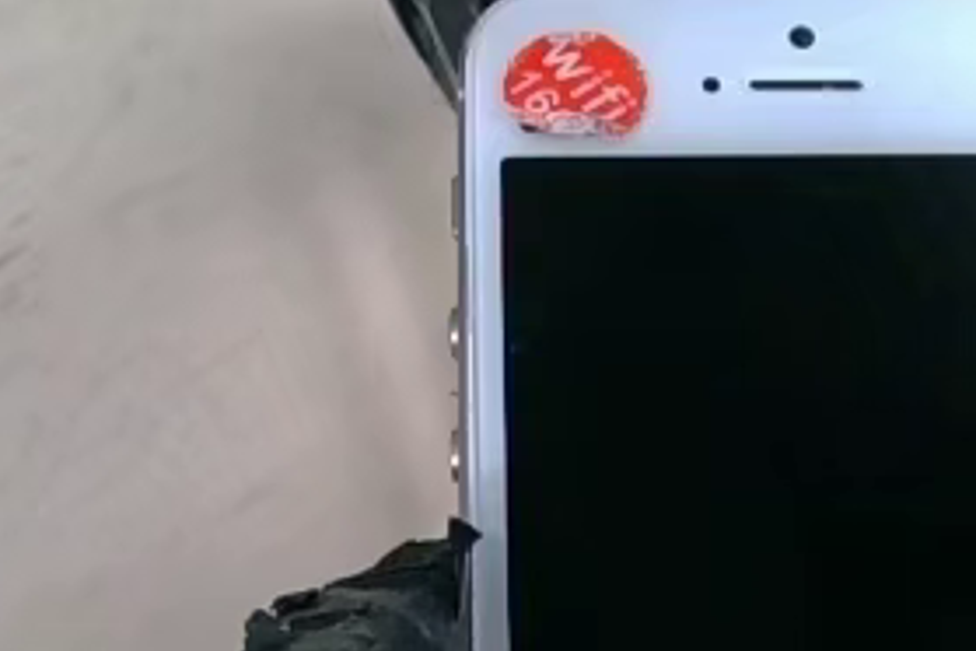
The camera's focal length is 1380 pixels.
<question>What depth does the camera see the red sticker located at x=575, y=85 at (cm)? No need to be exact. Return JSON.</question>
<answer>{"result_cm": 12}</answer>
